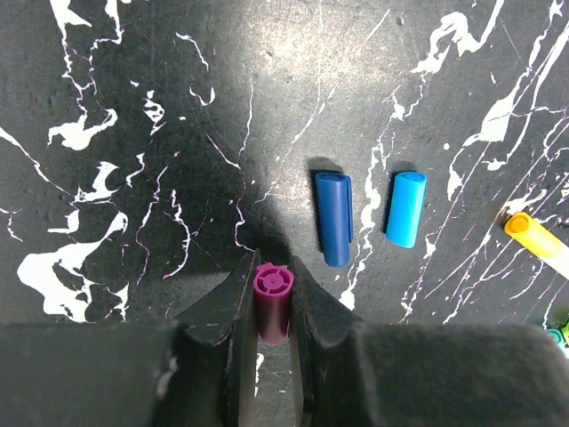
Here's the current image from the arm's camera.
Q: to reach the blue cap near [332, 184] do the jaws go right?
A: yes
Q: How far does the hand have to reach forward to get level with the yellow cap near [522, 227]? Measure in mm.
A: 20 millimeters
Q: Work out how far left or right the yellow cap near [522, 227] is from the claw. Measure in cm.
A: 11.7 centimeters right
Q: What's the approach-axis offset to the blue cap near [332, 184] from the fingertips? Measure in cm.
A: 1.0 centimeters
